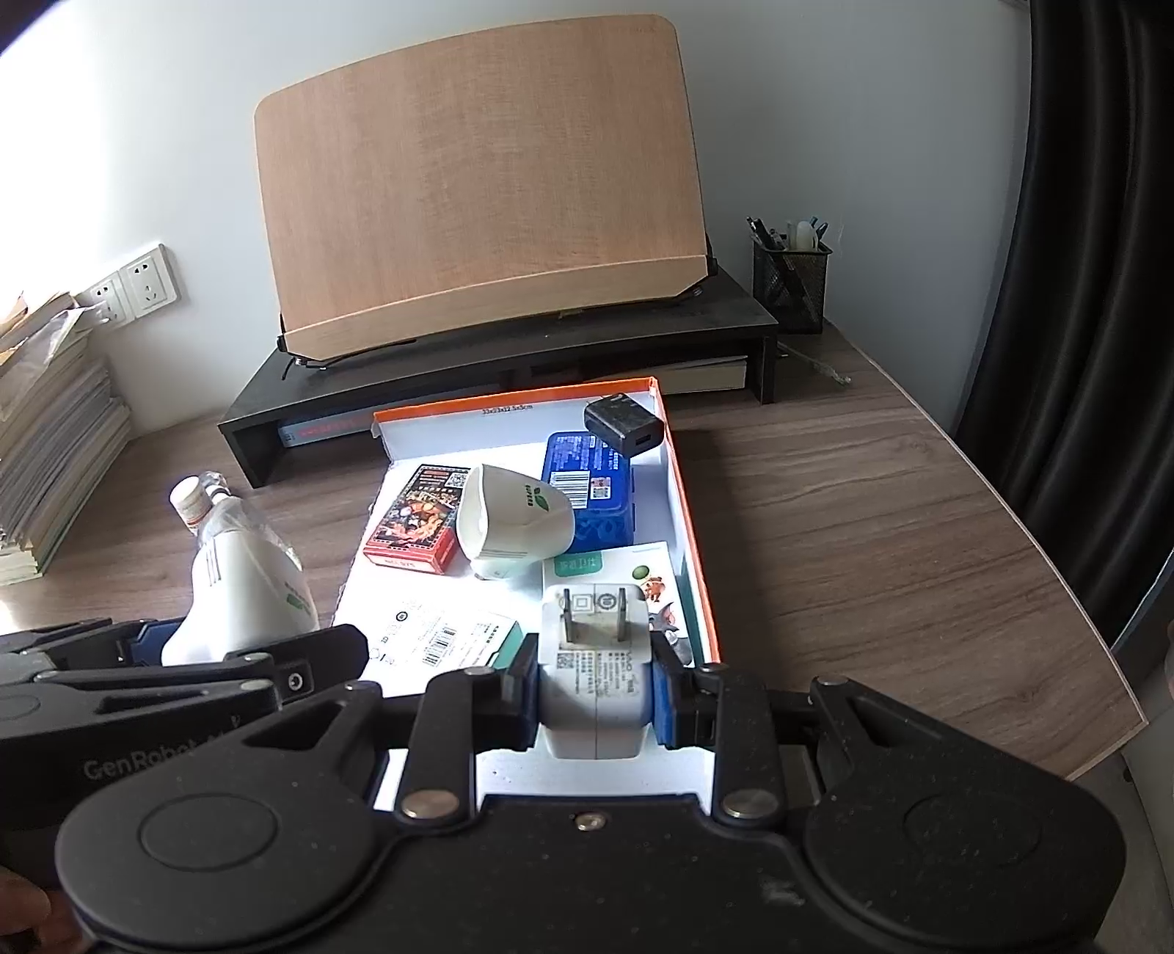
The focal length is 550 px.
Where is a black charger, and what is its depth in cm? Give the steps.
Position in the image: (624, 426)
Opposite edges: (593, 401), (655, 447)
Apparent span = √((655 − 593)² + (447 − 401)²) = 77 px
True span ≈ 5.2 cm
Distance = focal length × true span / apparent span = 550 × 5.2 / 77 = 37.1 cm
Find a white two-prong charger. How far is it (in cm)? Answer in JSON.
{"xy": [595, 661], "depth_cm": 11.5}
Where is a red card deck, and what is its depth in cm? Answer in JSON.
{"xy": [412, 525], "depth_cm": 35.2}
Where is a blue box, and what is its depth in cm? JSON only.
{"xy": [588, 478], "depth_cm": 34.5}
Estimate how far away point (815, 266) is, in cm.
49.5
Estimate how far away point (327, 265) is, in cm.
40.8
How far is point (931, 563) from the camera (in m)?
0.303
